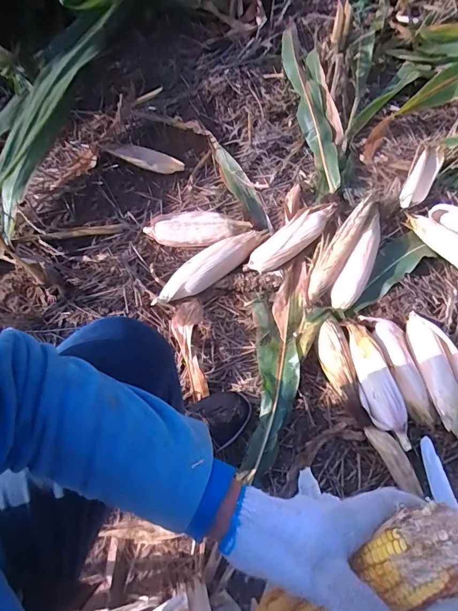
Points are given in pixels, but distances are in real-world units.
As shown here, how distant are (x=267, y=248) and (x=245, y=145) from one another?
14.10 inches

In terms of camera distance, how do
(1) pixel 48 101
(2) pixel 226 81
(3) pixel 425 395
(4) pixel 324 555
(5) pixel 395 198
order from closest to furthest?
(4) pixel 324 555 < (3) pixel 425 395 < (5) pixel 395 198 < (1) pixel 48 101 < (2) pixel 226 81

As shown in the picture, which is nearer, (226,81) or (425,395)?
(425,395)

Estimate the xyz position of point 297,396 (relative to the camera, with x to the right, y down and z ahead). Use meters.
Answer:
(0.141, 0.186, 0.808)

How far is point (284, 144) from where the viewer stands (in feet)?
3.58

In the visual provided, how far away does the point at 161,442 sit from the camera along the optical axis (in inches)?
12.10

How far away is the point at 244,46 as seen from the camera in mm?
1246

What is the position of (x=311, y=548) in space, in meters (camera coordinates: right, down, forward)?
(0.057, 0.167, 0.272)

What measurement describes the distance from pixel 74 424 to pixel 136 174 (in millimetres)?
928

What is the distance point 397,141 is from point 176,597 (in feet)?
3.81

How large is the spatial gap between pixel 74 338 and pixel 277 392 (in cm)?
49.1

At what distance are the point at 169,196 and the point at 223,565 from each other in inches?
33.81

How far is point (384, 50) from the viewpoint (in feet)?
4.11

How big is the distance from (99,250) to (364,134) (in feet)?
2.55

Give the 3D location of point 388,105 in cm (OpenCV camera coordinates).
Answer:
(45.2, -56.5, 111.7)

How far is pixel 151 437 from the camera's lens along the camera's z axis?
308 millimetres

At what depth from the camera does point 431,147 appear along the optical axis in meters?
1.03

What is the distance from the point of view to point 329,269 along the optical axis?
2.840 ft

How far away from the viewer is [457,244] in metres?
0.94

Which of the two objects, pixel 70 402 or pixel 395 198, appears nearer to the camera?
pixel 70 402

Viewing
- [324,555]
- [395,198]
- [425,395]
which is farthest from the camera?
[395,198]

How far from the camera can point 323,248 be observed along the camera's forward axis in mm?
912

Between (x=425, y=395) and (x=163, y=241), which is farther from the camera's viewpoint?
(x=163, y=241)
